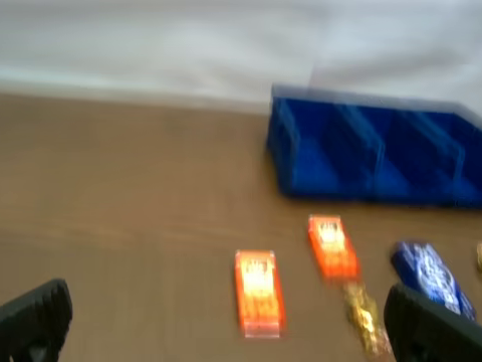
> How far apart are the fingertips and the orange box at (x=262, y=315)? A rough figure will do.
18 cm
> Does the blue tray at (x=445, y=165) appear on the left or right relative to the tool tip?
right
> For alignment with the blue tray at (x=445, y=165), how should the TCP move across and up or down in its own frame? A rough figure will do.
right: 25 cm / down: 8 cm
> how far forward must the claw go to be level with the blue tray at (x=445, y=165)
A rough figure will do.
30 cm
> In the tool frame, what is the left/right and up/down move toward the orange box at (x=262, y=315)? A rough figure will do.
right: 3 cm / down: 14 cm
